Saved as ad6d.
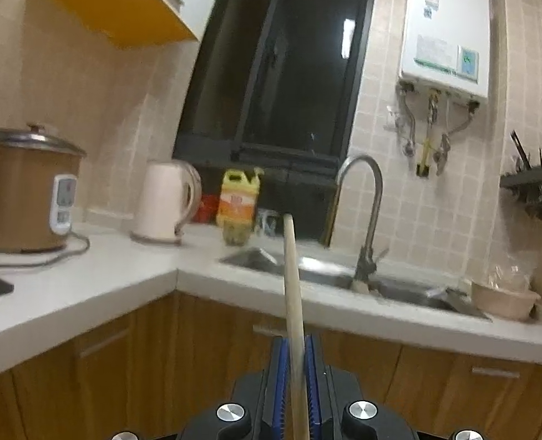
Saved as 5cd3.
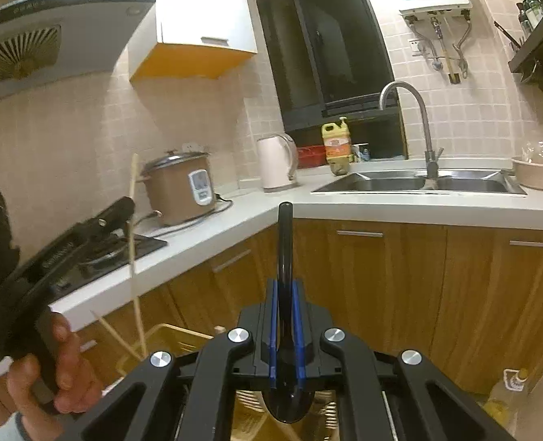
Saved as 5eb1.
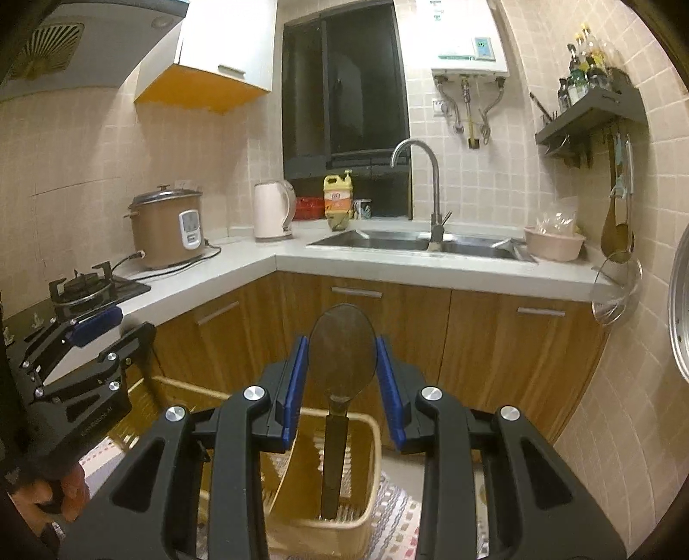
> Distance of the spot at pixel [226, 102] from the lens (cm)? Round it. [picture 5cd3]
129 cm.
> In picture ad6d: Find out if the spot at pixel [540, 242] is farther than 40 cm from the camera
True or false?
True.
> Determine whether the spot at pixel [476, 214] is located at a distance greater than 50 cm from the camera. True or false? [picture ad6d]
True.
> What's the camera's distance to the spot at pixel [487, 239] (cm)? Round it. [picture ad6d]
102 cm.
